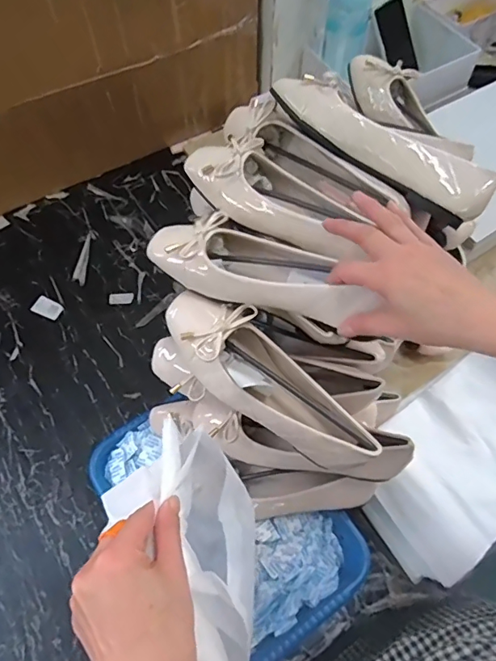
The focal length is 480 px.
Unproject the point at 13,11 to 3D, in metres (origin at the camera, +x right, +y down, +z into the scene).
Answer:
(-0.332, -0.451, 0.689)

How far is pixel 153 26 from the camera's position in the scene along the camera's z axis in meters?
0.799

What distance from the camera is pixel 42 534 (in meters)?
0.671

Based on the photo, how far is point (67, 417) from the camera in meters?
0.749

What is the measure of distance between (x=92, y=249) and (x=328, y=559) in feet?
2.165

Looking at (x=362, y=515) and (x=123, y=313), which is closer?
(x=362, y=515)

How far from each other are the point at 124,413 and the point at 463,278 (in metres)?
0.546

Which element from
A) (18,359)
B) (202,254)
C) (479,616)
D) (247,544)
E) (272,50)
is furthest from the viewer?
(272,50)

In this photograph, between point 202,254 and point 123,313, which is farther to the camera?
point 123,313

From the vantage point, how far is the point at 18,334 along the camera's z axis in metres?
0.819

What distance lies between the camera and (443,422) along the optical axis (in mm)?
697

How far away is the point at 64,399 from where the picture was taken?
763 mm

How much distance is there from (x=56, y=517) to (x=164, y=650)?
1.513ft

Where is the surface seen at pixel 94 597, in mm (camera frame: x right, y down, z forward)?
(-93, 161, 292)

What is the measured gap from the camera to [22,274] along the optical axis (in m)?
0.871

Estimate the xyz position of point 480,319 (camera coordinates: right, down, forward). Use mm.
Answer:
(171, -8, 353)

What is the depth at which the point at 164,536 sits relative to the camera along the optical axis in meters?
0.334

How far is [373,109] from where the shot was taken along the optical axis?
604 mm

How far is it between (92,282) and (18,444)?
30.0 cm

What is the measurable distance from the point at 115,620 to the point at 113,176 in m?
0.860

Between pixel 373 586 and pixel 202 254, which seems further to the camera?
pixel 373 586

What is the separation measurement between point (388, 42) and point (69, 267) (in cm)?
82.5

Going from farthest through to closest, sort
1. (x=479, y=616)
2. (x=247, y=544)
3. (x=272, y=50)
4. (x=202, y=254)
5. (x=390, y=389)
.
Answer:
(x=272, y=50), (x=390, y=389), (x=479, y=616), (x=202, y=254), (x=247, y=544)
